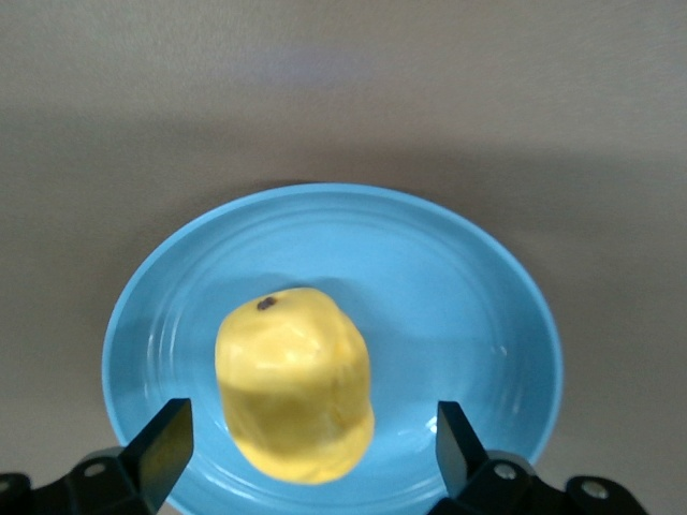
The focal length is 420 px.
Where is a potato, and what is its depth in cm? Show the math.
Location: (292, 382)
Edges: (221, 401), (370, 374)
Apparent size = √((370 - 221)² + (401 - 374)²) = 151 px
Physical size ≈ 5.9 cm
Distance from the camera = focal length × physical size / apparent size = 420 × 5.9 / 151 = 16.4 cm
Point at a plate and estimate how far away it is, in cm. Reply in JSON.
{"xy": [451, 312], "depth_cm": 18.3}
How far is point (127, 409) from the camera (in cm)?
18.9
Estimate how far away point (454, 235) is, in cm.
16.5
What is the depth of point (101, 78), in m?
0.156
